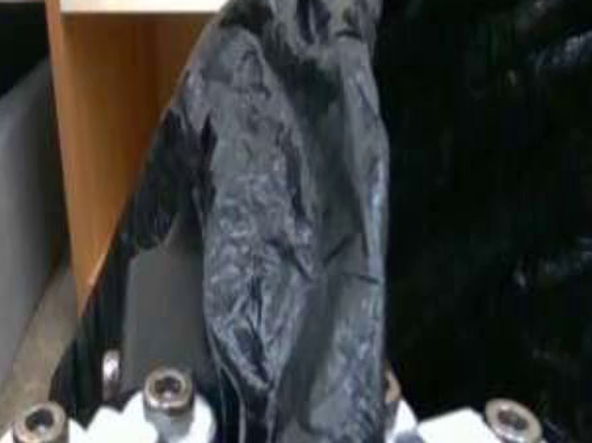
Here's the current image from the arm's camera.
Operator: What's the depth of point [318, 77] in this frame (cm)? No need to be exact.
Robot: 12cm
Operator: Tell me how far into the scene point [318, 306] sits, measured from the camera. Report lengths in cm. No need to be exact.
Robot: 10cm
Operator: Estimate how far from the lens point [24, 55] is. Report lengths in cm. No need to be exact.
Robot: 67cm
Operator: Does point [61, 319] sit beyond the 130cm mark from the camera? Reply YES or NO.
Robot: NO
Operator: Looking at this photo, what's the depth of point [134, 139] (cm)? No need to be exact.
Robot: 74cm
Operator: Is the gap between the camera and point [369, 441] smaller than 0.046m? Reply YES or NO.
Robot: NO
